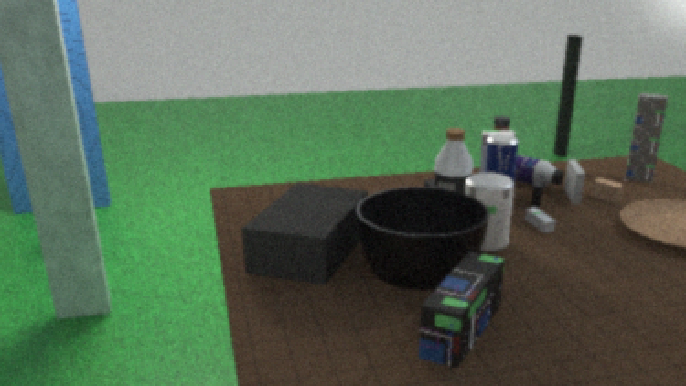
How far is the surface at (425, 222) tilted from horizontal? 75 deg
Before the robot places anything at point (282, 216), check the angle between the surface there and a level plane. 0 deg
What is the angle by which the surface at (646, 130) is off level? 90 deg
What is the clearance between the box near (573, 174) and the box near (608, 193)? 29 mm
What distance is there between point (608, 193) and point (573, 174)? 76 mm
